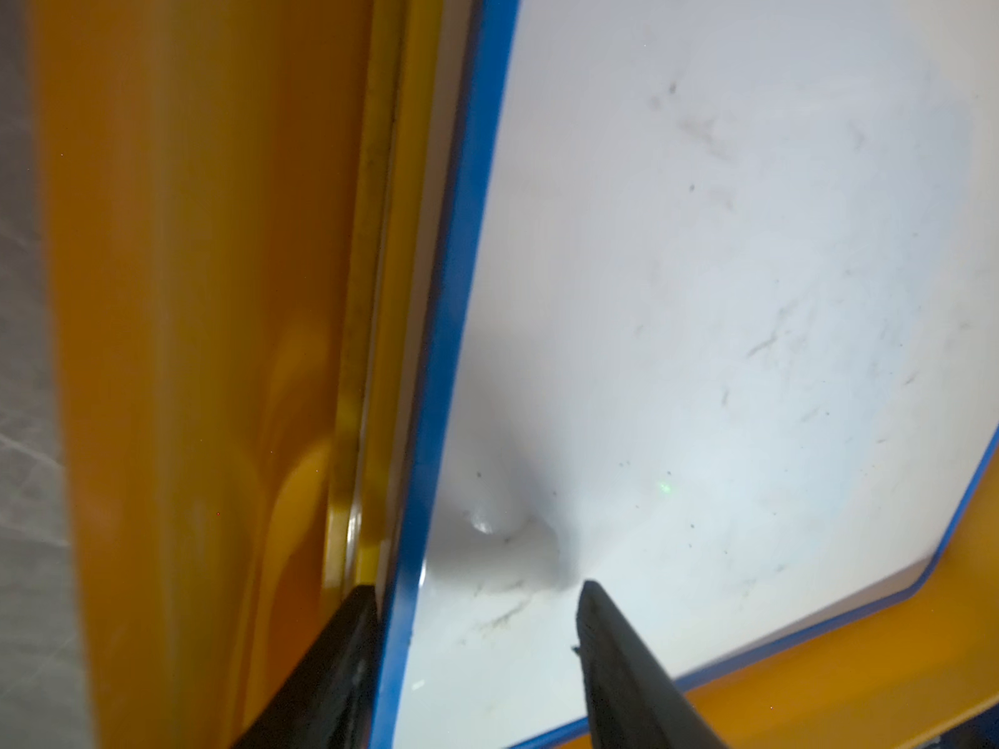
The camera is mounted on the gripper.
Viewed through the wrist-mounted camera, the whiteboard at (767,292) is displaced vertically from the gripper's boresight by 0.06 metres up.
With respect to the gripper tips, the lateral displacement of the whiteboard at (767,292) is 0.07 metres to the right.
